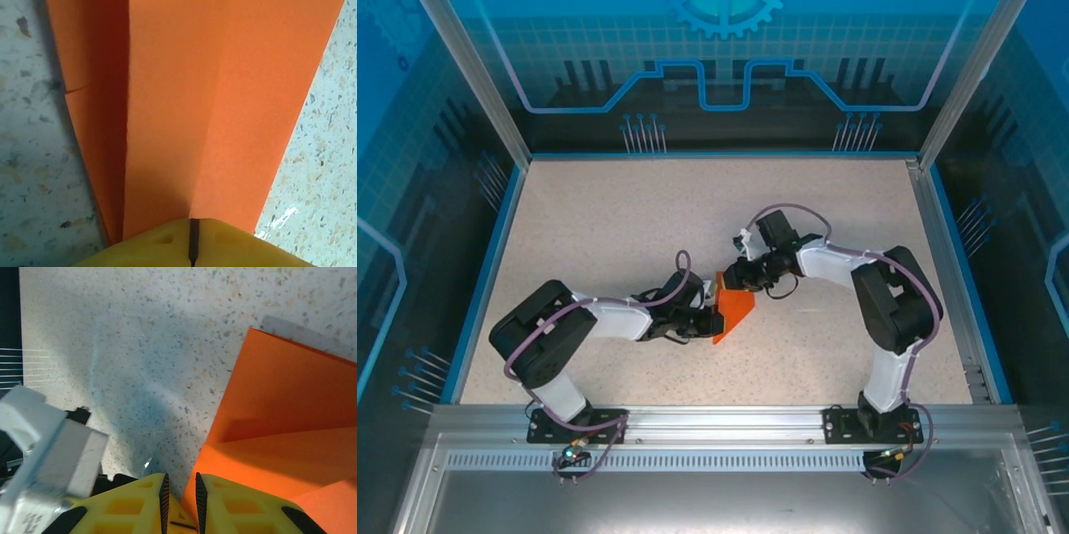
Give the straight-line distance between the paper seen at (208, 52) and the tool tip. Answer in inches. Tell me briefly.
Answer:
Approximately 1.9 inches.
